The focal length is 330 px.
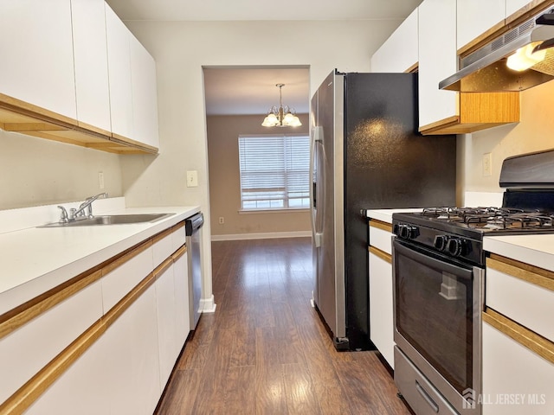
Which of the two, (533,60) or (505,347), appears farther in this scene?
(533,60)

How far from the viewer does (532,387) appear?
81 cm

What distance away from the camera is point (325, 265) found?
226cm

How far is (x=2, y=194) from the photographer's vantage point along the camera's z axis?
1.37 meters

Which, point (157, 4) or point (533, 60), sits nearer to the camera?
point (533, 60)

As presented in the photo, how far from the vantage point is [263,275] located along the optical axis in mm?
3807

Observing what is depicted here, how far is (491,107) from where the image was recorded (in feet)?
5.12

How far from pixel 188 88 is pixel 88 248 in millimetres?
2037

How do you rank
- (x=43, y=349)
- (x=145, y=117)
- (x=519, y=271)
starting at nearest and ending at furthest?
(x=43, y=349) → (x=519, y=271) → (x=145, y=117)

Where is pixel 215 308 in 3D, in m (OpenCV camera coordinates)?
(-0.52, 0.85, 2.78)

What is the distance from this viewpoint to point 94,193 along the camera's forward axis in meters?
2.20

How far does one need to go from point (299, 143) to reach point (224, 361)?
202 inches

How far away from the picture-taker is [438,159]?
1972 mm

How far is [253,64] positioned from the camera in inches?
105

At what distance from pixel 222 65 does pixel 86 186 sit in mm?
1389

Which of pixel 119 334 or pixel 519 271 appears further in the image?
pixel 119 334

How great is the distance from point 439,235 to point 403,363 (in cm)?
67

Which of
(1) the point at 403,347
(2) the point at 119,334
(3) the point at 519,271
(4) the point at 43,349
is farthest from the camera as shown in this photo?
(1) the point at 403,347

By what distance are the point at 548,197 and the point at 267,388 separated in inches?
60.1

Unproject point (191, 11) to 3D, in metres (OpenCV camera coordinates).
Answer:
(-0.64, -1.47, 2.46)

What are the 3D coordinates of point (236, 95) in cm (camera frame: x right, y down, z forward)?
(-60, -166, 488)

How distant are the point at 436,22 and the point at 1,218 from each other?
86.5 inches

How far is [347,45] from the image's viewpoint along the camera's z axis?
2680mm
